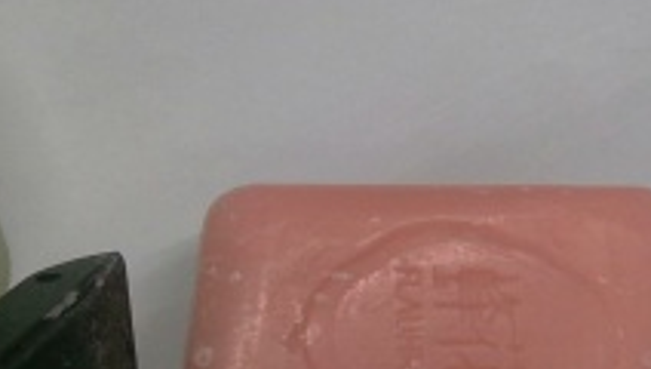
1. Which is nearer to us in this shot, the point at (382, 118) or the point at (545, 207)? Answer in a sentence.
The nearer one is the point at (545, 207).
2. Which has the larger depth value, the pink rectangular soap bar seen at (456, 364) or the point at (529, 4)? Tell me briefly.
Probably the point at (529, 4).
3. How far is the point at (545, 207) from the pink rectangular soap bar seen at (456, 364)? Answer in a sentence.
It's about 2.9 centimetres.
4. Depth reading at the point at (35, 146)? Answer in a sentence.
I'd say 14.4 centimetres.
